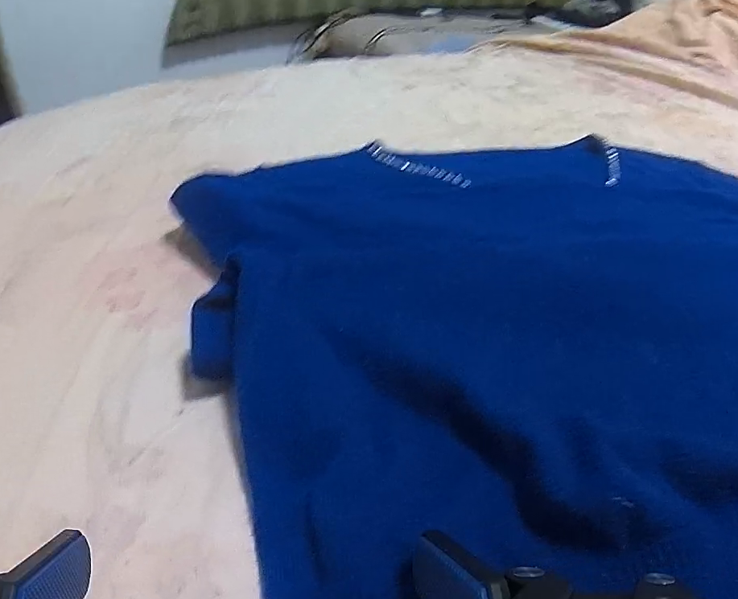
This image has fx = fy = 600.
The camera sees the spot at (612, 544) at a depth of 6.2 inches.
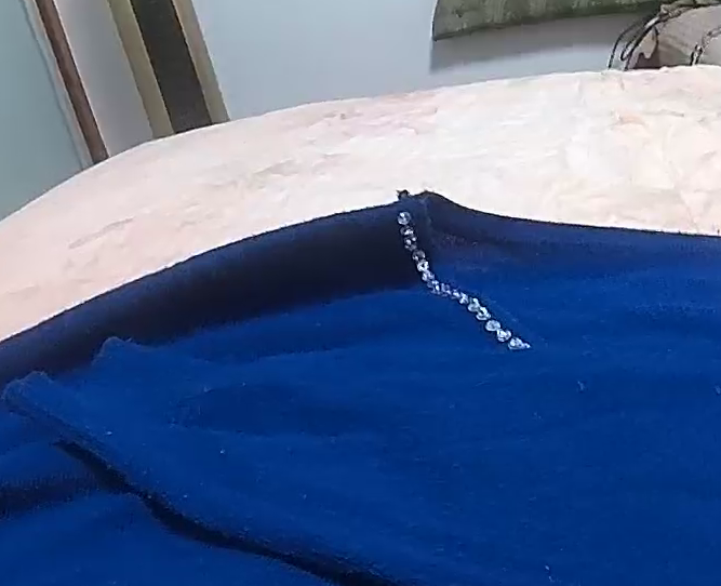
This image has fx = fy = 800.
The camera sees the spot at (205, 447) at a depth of 9.2 inches.
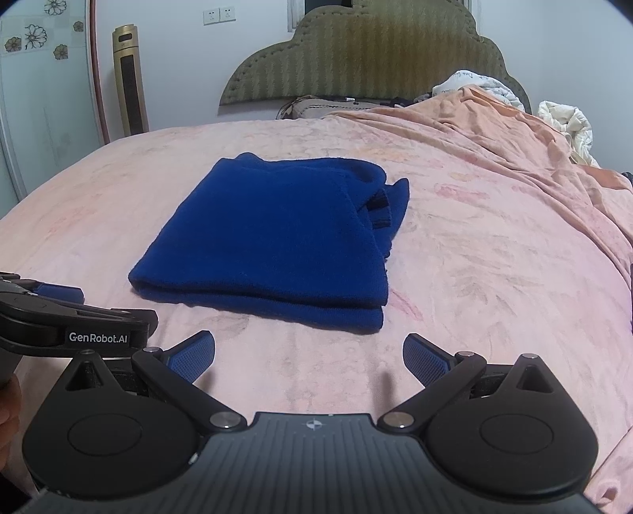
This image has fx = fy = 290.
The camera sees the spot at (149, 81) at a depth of 46.0 inches.
